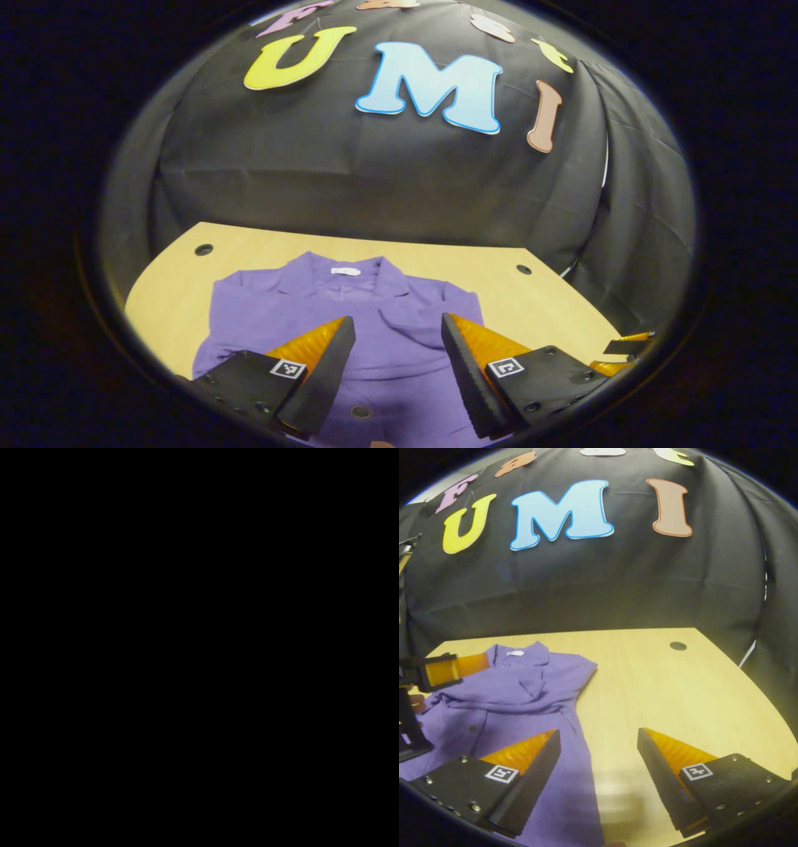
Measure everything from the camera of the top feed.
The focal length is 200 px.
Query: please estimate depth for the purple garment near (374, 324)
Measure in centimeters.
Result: Roughly 26.8 cm
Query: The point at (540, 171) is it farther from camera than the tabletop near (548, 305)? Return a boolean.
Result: True
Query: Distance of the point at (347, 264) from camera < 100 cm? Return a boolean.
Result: True
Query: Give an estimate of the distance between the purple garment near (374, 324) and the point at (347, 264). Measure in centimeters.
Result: Roughly 18.7 cm
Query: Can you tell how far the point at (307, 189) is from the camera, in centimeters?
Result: Roughly 49.2 cm
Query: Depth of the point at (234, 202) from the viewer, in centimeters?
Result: Roughly 48.8 cm
